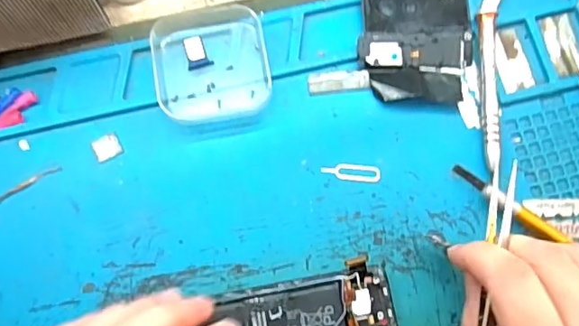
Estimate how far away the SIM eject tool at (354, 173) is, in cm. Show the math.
Opposite edges: (321, 171), (381, 175)
Physical span across the line of sight ≈ 3.4 cm
Span in the image = √((381 - 321)² + (175 - 171)²) = 60 px
Focal length ≈ 540 px
Distance = focal length × physical span / span in the image = 540 × 3.4 / 60 = 30.6 cm
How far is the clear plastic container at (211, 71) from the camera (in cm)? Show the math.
Opposite edges: (153, 75), (268, 56)
Physical span across the line of sight ≈ 6.6 cm
Span in the image = √((268 - 153)² + (75 - 56)²) = 117 px
Distance = focal length × physical span / span in the image = 540 × 6.6 / 117 = 30.5 cm
